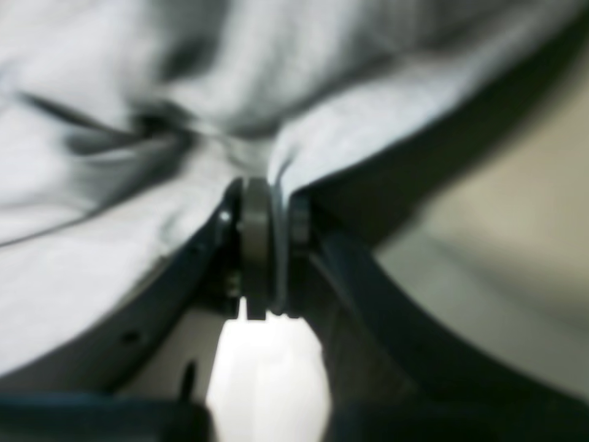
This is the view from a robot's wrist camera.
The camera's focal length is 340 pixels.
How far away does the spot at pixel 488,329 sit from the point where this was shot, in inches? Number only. 4
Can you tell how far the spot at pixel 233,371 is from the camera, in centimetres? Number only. 13
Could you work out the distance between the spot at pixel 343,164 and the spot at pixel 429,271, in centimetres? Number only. 4
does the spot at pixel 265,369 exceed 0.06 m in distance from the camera Yes.
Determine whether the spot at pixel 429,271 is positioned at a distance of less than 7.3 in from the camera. Yes.
